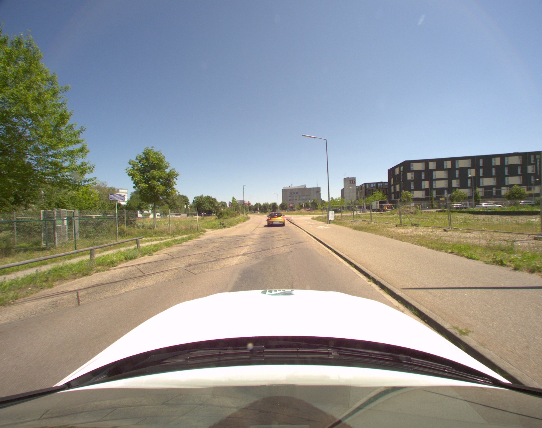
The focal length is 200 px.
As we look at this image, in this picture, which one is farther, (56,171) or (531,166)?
(531,166)

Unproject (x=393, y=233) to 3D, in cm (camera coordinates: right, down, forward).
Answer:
(631, 108, 1077)

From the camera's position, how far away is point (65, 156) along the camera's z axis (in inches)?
347

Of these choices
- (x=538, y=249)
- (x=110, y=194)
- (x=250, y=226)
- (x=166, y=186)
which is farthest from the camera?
(x=250, y=226)

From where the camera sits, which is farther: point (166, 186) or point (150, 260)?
point (166, 186)

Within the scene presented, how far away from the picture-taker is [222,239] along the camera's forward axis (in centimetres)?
1178

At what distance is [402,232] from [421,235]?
1.56m

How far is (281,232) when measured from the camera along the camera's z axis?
1443cm

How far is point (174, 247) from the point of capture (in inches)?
375

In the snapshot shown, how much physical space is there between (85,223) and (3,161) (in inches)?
269

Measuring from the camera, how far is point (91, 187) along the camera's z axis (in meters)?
9.94

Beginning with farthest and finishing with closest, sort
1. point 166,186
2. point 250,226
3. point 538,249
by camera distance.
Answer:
point 250,226 > point 166,186 > point 538,249

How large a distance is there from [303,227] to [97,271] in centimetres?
1391

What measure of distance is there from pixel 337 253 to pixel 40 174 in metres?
13.9

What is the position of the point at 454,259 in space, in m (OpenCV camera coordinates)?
(4.74, 1.22, 5.36)

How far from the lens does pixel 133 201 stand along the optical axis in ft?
220

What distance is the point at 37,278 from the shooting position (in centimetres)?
461

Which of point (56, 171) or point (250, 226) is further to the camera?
point (250, 226)

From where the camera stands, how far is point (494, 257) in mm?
5090

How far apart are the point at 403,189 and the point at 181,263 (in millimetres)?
78486

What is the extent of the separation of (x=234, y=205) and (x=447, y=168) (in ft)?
219

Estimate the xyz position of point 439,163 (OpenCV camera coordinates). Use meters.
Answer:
(52.01, -15.30, 64.22)

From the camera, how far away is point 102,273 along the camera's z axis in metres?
5.60
